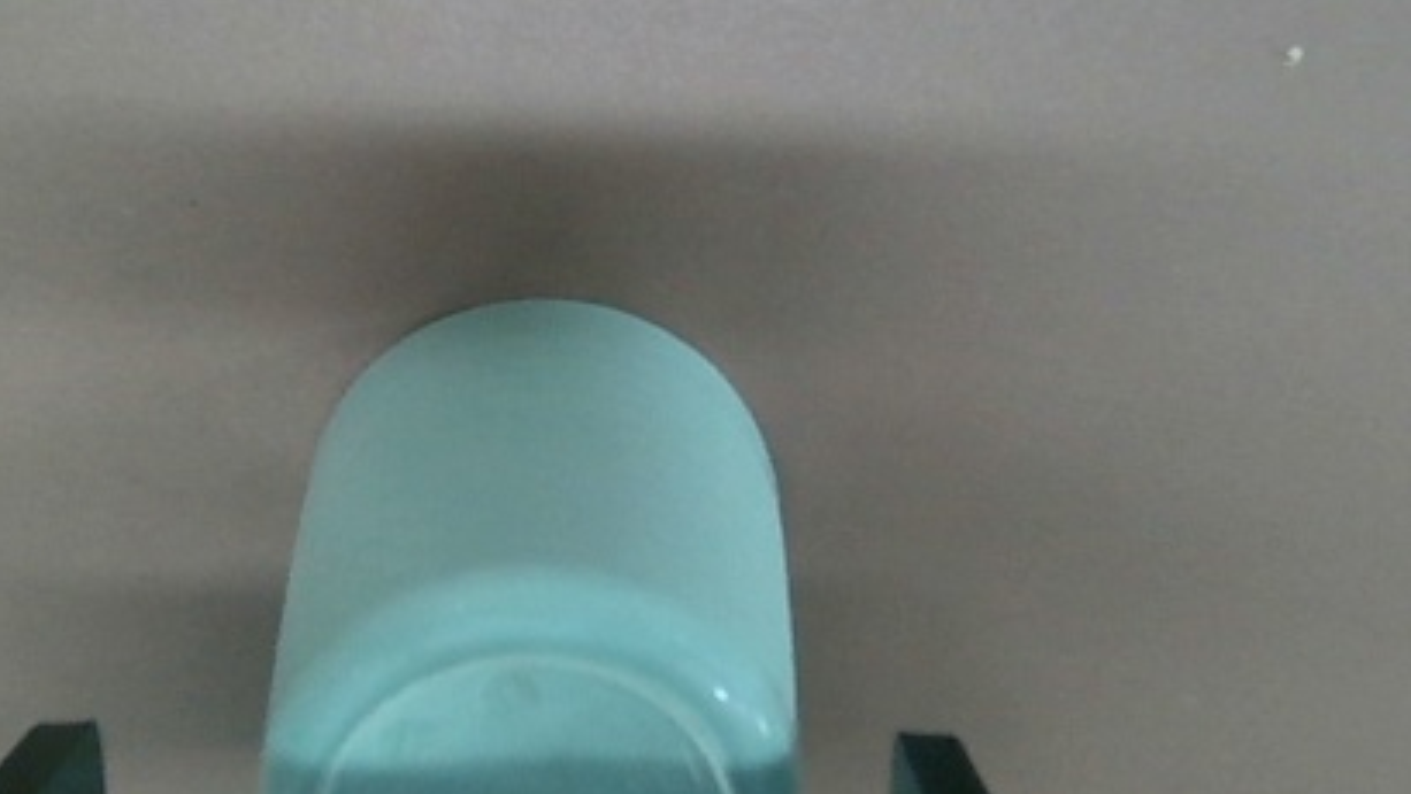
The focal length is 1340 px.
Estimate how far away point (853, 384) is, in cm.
21.1
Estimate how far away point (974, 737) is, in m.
0.224
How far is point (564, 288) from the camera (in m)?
0.208
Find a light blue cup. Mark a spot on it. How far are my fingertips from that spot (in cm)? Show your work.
Where the fingertips would meet: pixel (510, 764), depth ≈ 16.4 cm
Light blue cup: pixel (533, 757), depth ≈ 13.1 cm
Forward = object depth - fingertip depth = 13.1 - 16.4 = -3.3 cm
Right of the fingertips ≈ 0.4 cm
Down from the fingertips ≈ -1.3 cm
Total distance = sqrt(forward^2 + right^2 + down^2) = sqrt((-3.3)^2 + 0.4^2 + (-1.3)^2) = 3.6 cm
